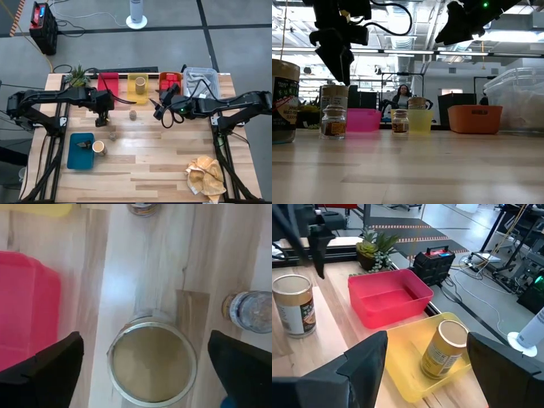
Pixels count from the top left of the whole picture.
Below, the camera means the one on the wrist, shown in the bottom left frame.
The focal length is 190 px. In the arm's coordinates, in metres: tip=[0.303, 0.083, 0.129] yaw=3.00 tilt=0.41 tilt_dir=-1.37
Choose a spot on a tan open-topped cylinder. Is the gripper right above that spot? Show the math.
Tan open-topped cylinder: pixel (151, 362)
Spot straight below the gripper: (147, 338)
Offset right in the picture ~ 0.003 m
Offset up in the picture ~ -0.017 m
Picture right, in the arm's axes = (cos(yaw), sin(yaw)) = (cos(3.00), sin(3.00)) = (-0.990, 0.141)
Picture up, in the arm's axes = (-sin(yaw), cos(yaw)) = (-0.141, -0.990)
Move = offset right * picture right + offset up * picture up = 0.003 * (-0.990, 0.141) + (-0.017) * (-0.141, -0.990) = (-0.001, 0.017) m
Goal = tip + move = (0.303, 0.083) + (-0.001, 0.017) = (0.302, 0.100) m
Distance to move = sqrt((-0.001)**2 + 0.017**2) = 0.017 m
Lined up (within 0.02 m)? 0.017 < 0.02, so yes
